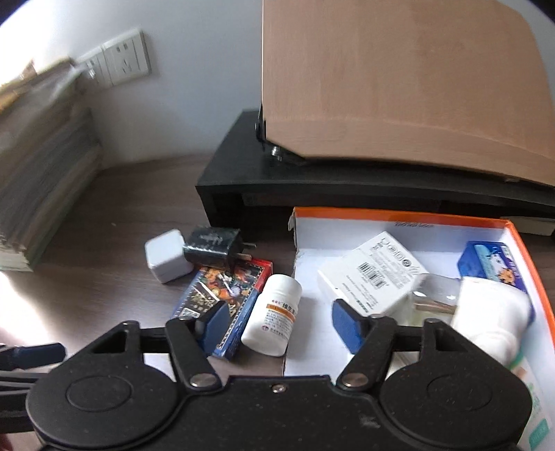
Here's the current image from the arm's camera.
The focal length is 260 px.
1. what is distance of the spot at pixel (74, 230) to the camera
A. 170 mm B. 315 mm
B
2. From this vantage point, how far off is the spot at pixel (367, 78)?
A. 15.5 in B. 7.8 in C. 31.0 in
B
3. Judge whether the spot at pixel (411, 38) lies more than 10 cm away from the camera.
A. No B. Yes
B
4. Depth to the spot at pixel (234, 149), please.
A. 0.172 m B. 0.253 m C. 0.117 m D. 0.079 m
B
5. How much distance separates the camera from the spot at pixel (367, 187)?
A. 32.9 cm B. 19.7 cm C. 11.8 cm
B
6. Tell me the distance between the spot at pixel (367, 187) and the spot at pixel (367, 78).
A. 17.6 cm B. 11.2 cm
B
